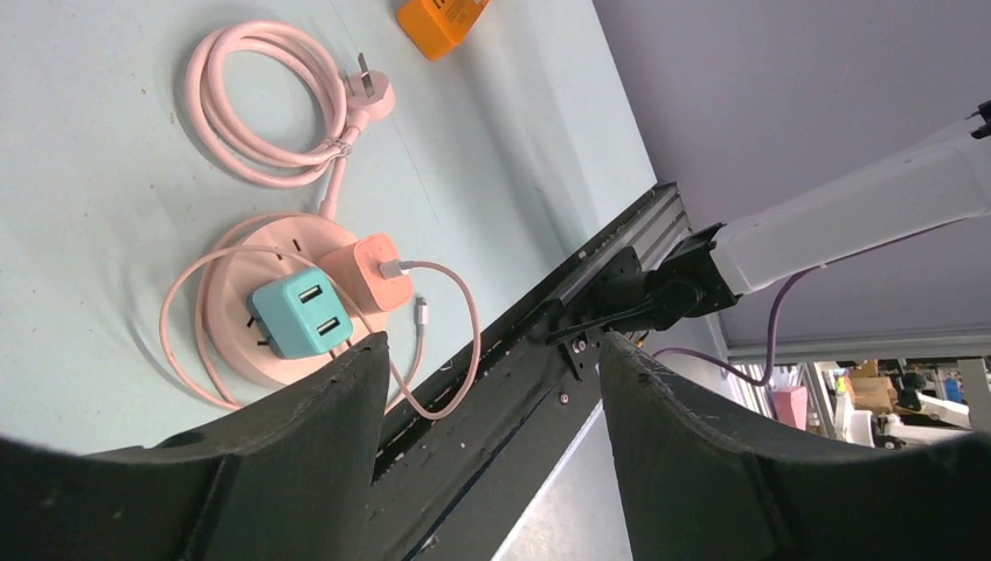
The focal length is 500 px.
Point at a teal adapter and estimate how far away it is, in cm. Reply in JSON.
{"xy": [297, 309], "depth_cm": 23.9}
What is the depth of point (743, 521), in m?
0.061
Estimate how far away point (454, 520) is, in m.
0.371
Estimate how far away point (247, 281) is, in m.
0.267
